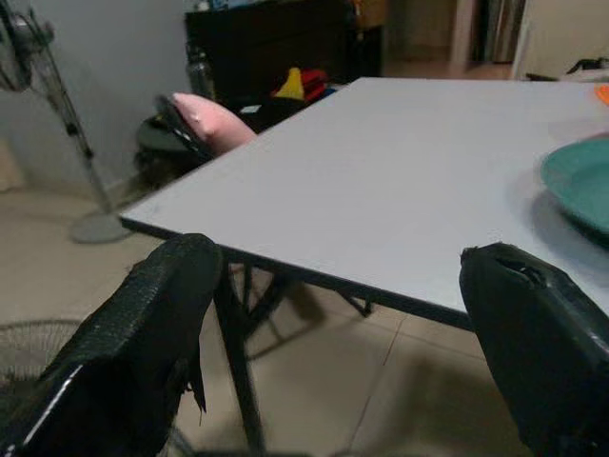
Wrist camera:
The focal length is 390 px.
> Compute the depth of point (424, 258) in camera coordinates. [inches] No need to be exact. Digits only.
12
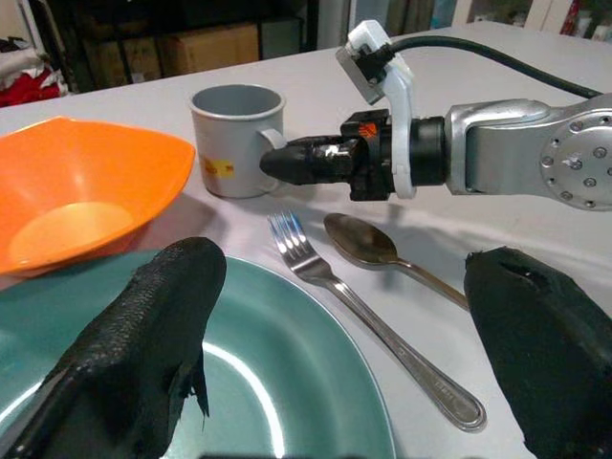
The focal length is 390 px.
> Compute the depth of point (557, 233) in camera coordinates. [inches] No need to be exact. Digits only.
13
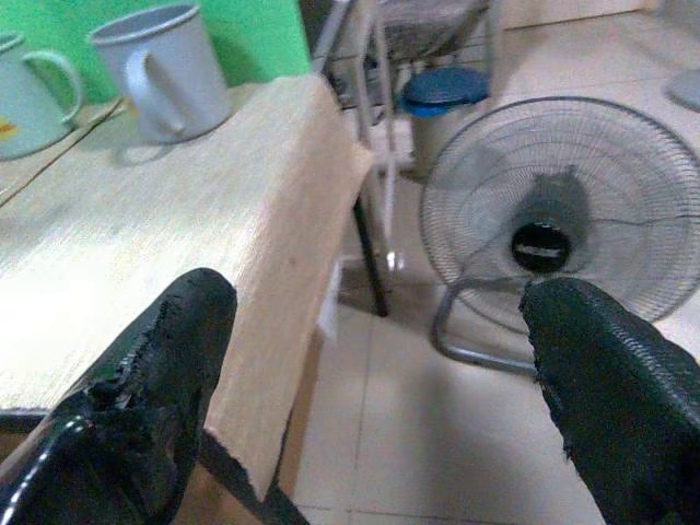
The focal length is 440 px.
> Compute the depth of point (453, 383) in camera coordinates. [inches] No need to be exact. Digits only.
35
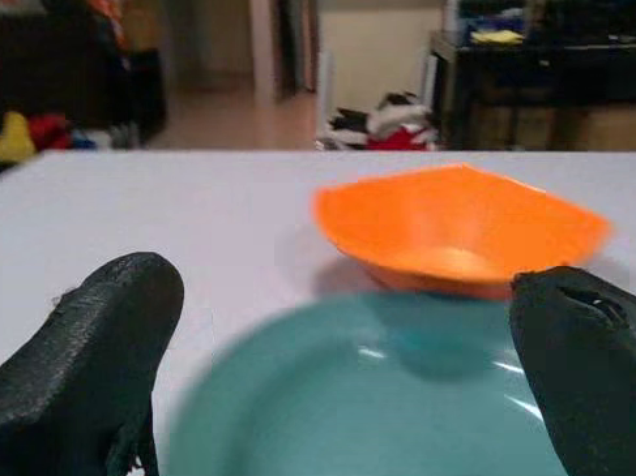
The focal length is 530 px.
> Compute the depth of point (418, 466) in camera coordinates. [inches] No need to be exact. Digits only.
10
